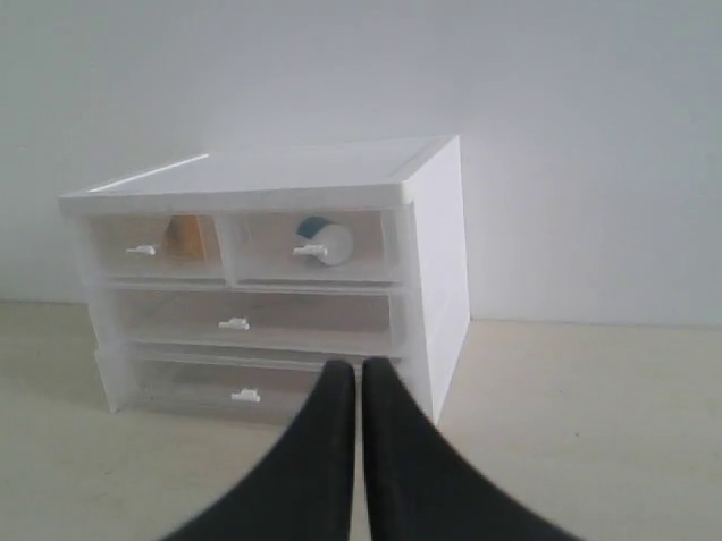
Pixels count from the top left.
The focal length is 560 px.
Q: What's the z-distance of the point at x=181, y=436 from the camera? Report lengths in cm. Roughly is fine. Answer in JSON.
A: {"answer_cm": 56}
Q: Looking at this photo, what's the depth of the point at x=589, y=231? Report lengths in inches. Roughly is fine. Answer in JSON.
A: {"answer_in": 25}
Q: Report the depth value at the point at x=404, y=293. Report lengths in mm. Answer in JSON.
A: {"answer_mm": 467}
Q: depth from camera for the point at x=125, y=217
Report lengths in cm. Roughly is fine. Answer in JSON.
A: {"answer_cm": 54}
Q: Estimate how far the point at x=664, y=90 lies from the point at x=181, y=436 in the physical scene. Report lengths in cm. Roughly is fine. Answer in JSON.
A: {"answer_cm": 58}
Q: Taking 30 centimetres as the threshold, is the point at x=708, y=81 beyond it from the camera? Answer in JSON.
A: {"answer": true}
